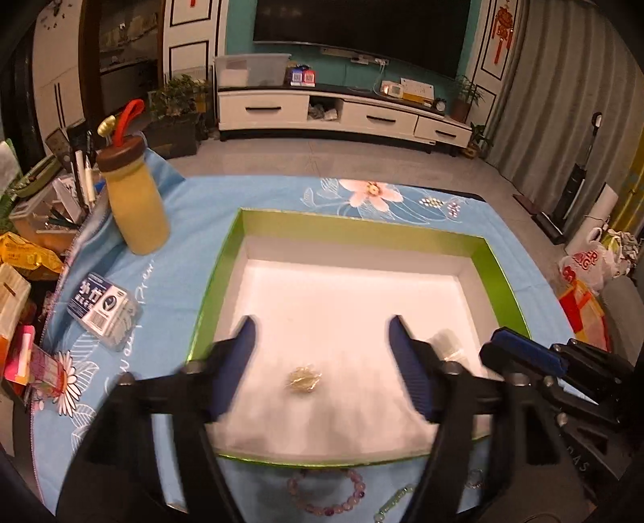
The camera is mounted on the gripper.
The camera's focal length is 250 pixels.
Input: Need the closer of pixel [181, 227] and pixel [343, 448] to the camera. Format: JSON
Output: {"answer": "pixel [343, 448]"}
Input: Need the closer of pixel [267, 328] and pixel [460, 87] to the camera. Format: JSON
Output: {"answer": "pixel [267, 328]"}
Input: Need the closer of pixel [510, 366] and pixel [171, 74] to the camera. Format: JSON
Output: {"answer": "pixel [510, 366]"}
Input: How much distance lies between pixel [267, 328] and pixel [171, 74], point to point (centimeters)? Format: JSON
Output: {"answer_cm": 204.0}
